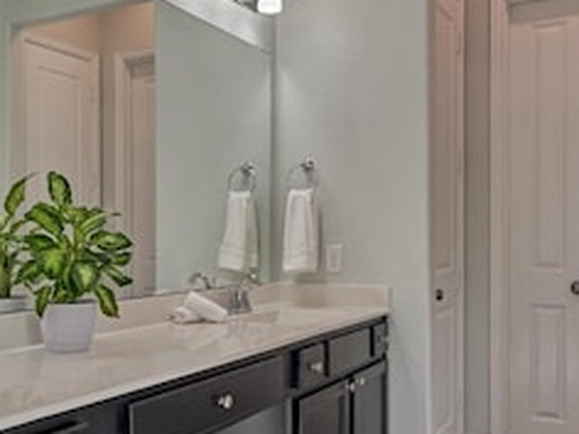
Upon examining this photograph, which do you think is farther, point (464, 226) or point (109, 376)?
point (464, 226)

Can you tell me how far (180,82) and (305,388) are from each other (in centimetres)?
114

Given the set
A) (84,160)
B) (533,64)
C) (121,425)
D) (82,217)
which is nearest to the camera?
(121,425)

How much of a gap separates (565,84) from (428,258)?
1248 millimetres

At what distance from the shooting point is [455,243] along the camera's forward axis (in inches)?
130

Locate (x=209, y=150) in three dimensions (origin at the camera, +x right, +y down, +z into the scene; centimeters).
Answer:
(-31, -25, 259)

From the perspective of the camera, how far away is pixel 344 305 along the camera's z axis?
2.81 metres

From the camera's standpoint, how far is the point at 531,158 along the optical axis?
3.38 meters

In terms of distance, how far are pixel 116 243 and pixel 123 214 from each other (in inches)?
19.6

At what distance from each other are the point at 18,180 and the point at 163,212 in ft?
2.08

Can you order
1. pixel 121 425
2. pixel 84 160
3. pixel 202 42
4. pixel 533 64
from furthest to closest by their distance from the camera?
pixel 533 64 → pixel 202 42 → pixel 84 160 → pixel 121 425

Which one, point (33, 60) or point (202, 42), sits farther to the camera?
point (202, 42)

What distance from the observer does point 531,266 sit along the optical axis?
133 inches

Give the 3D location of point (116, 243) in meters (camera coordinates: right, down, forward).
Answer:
(-0.43, 0.07, 1.67)

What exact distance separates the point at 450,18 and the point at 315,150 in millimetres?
971

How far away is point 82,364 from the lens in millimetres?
1503

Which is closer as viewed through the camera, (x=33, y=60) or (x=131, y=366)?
(x=131, y=366)

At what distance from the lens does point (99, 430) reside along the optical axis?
125cm

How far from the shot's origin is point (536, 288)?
337cm

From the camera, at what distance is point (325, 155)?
2908 mm

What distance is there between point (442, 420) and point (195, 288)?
54.9 inches

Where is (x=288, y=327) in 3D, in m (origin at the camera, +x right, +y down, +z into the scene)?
(-0.01, 0.35, 2.14)

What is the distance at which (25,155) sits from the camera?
1804 mm
